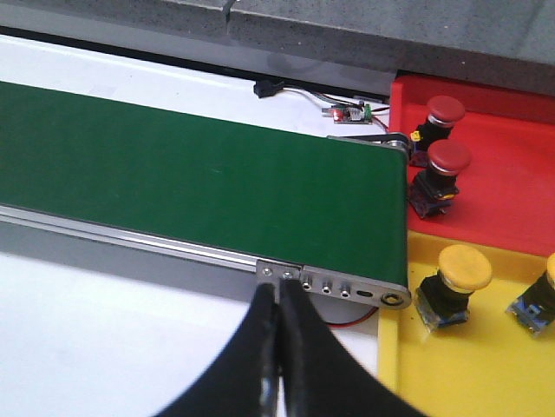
Assuming x increases rightward, does the yellow button at [463, 265] have a smaller x-coordinate than the image's centre pixel? Format: JSON
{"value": "no"}

If a grasp were aimed at the exact centre of this view, on which side of the red tray at [504, 208] would the gripper close, right or left? Format: JSON
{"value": "left"}

